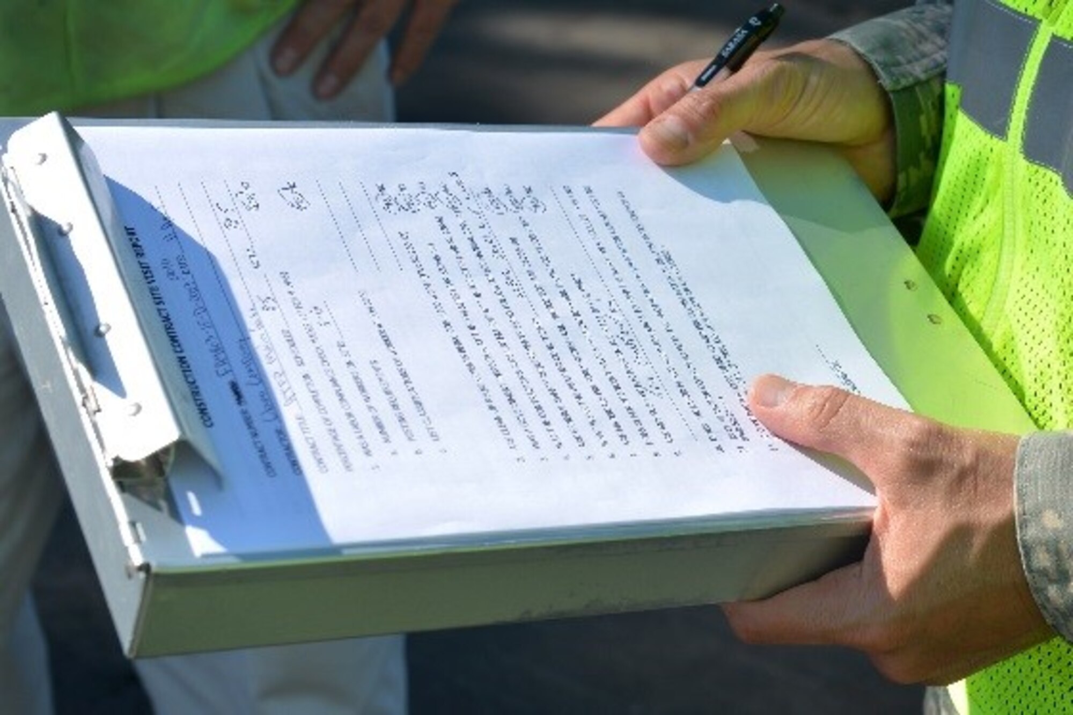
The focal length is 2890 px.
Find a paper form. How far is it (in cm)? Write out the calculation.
Pixel: (472, 333)
Edge pixels: (150, 287), (890, 384)
Size in pixels = √((890 - 150)² + (384 - 287)²) = 746 px
Real size ≈ 24.0 cm
Distance = focal length · real size / size in pixels = 2890 · 24.0 / 746 = 93.0 cm
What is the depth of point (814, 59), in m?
1.07
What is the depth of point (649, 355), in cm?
94.5
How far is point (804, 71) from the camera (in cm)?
105.9
